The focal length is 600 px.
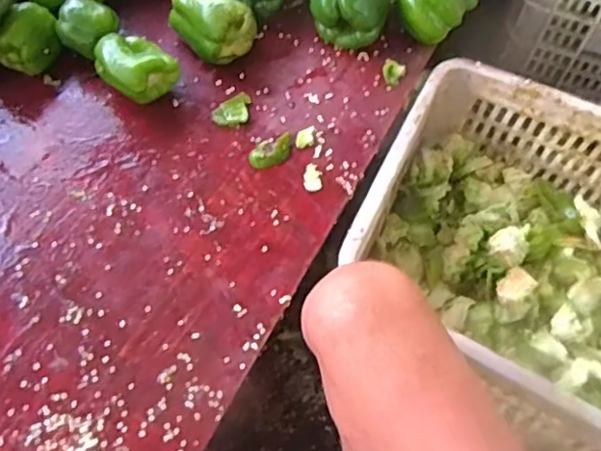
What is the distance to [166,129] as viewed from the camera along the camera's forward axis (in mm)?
672

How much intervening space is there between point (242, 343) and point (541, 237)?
430mm

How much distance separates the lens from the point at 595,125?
73.1 centimetres

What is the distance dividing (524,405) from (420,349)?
0.22 metres

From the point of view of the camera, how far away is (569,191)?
2.678 feet

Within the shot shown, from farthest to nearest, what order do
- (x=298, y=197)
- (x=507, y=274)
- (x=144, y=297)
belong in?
1. (x=507, y=274)
2. (x=298, y=197)
3. (x=144, y=297)

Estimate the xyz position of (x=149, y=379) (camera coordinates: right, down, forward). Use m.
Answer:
(-0.132, 0.132, 0.543)

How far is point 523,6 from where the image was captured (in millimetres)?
987

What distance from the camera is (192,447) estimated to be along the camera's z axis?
0.53 meters

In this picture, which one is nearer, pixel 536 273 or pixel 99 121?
pixel 99 121

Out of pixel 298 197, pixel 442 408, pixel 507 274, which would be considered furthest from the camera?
pixel 507 274

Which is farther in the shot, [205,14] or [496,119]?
[496,119]

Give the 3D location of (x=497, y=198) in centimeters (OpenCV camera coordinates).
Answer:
(26.5, -4.0, 82.0)

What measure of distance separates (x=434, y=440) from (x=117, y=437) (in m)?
0.26

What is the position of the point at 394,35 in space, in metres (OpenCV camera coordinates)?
(0.121, -0.246, 0.756)

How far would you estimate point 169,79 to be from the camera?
0.66m

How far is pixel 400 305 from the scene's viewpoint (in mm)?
436

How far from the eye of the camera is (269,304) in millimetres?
584

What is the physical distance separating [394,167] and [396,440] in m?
0.29

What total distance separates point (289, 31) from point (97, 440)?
508mm

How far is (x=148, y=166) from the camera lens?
0.65 metres

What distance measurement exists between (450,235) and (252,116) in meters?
0.30

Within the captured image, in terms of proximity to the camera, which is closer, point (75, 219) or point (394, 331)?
point (394, 331)
